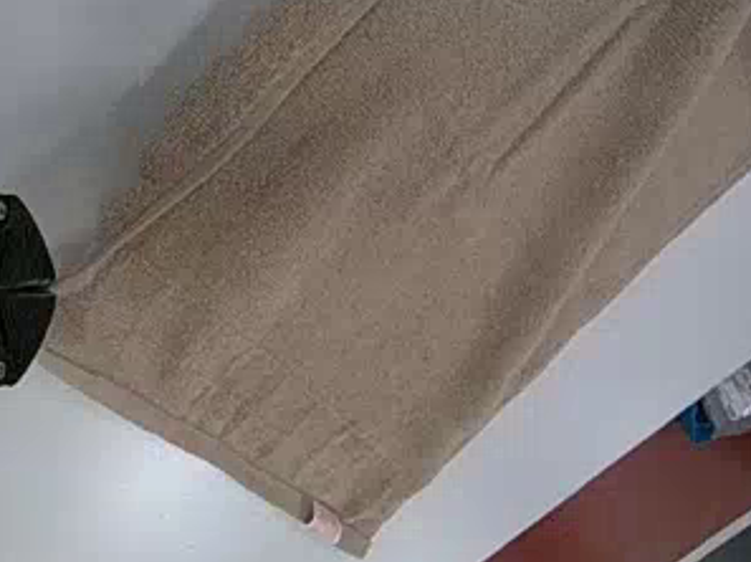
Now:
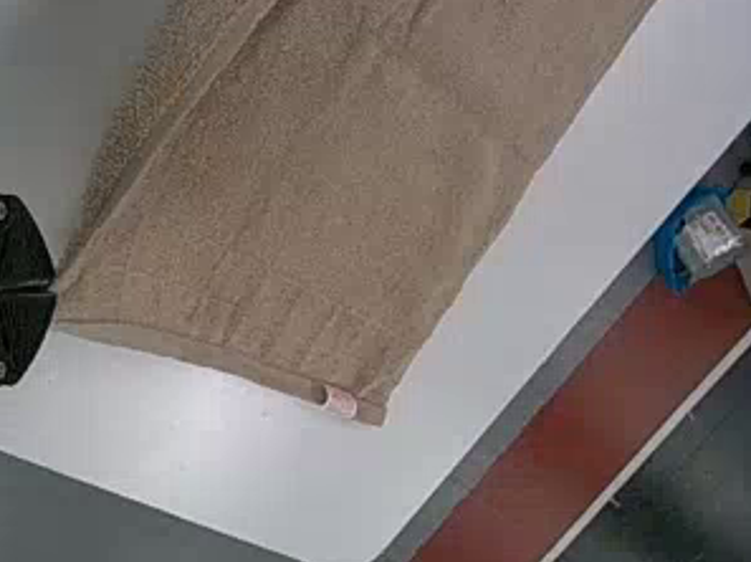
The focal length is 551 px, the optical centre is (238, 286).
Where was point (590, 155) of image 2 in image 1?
[609, 333]
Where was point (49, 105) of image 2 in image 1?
[18, 183]
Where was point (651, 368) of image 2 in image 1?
[651, 515]
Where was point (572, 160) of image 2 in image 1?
[588, 335]
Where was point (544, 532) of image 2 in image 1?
out of view
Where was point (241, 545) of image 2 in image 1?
out of view
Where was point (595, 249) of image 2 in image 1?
[597, 429]
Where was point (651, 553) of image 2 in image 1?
out of view
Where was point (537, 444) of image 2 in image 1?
out of view
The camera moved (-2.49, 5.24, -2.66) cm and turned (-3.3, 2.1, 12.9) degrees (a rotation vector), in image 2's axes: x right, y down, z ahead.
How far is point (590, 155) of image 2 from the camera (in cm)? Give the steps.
In image 1: (609, 333)
Lens distortion: small
Without the rotation = (609, 333) rotated by (3.3, -2.1, -12.9) degrees = (578, 221)
Disparity in y = 221 − 155 = 66 px
Pixels from centre = 221 − 286 = -65 px
Depth = (focal length × move down − pixels from centre × move ahead) / disparity = (551 × 5.24 − (-65) × (-2.66)) / 66 = (2887.24 − 172.9) / 66 = 2714.34 / 66 = 41.1 cm
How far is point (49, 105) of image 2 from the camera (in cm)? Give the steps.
In image 1: (18, 183)
Lens distortion: small
Without the rotation = (18, 183) rotated by (3.3, -2.1, -12.9) degrees = (-30, 204)
Disparity in y = 204 − 105 = 99 px
Pixels from centre = 204 − 286 = -82 px
Depth = (focal length × move down − pixels from centre × move ahead) / disparity = (551 × 5.24 − (-82) × (-2.66)) / 99 = (2887.24 − 218.12) / 99 = 2669.12 / 99 = 27.0 cm
